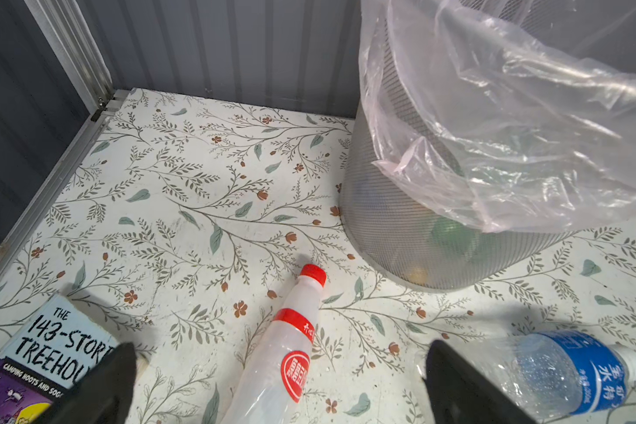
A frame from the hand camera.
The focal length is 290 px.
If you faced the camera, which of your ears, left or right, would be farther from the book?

left

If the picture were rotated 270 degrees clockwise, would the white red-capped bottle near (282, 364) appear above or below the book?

above

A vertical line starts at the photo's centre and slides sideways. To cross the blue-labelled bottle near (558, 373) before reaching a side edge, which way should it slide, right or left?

right

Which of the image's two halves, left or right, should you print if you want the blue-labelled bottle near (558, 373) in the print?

right

